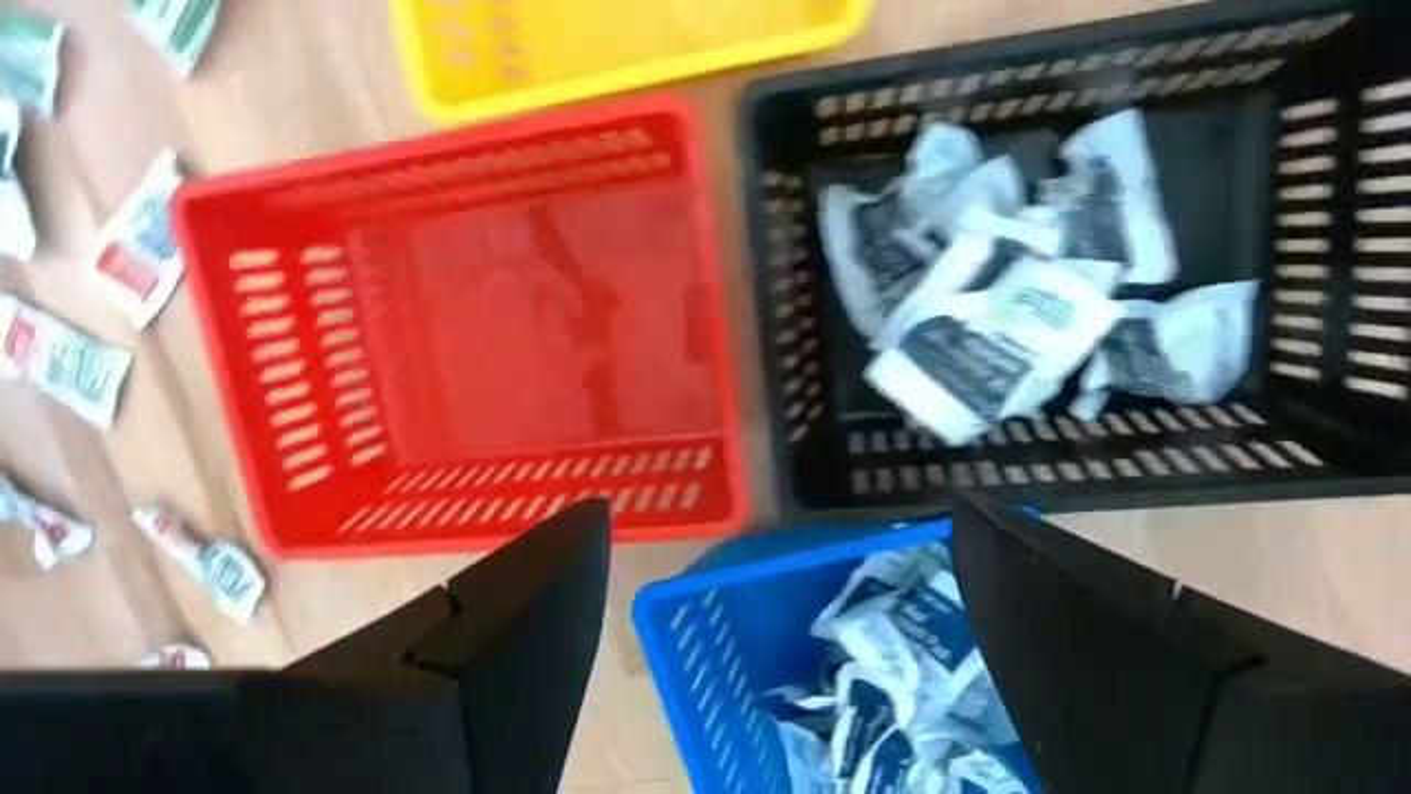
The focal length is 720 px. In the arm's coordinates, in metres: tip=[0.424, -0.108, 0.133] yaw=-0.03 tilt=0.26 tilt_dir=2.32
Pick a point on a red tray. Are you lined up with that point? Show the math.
Red tray: pixel (477, 331)
Going straight down, the gripper lands at: (810, 415)
Gap right in the picture ≈ -0.118 m
Gap up in the picture ≈ 0.018 m
Picture right, in the arm's axes = (cos(yaw), sin(yaw)) = (cos(-0.03), sin(-0.03)) = (1.000, -0.030)
Picture up, in the arm's axes = (-sin(yaw), cos(yaw)) = (0.030, 1.000)
Move = gap right * picture right + gap up * picture up = -0.118 * (1.000, -0.030) + 0.018 * (0.030, 1.000) = (-0.117, 0.022) m
New position = tip + move = (0.424, -0.108) + (-0.117, 0.022) = (0.307, -0.086) m
Length of the move = sqrt((-0.117)^2 + 0.022^2) = 0.119 m
Lined up (within 0.02 m)? 0.119 >= 0.02, so no
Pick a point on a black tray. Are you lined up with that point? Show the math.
Black tray: pixel (1070, 473)
Going straight down, the gripper lands at: (810, 415)
Gap right in the picture ≈ 0.066 m
Gap up in the picture ≈ -0.012 m
Picture right, in the arm's axes = (cos(yaw), sin(yaw)) = (cos(-0.03), sin(-0.03)) = (1.000, -0.030)
Picture up, in the arm's axes = (-sin(yaw), cos(yaw)) = (0.030, 1.000)
Move = gap right * picture right + gap up * picture up = 0.066 * (1.000, -0.030) + (-0.012) * (0.030, 1.000) = (0.066, -0.014) m
New position = tip + move = (0.424, -0.108) + (0.066, -0.014) = (0.490, -0.122) m
Length of the move = sqrt(0.066^2 + (-0.014)^2) = 0.067 m
Lined up (within 0.02 m)? 0.067 >= 0.02, so no
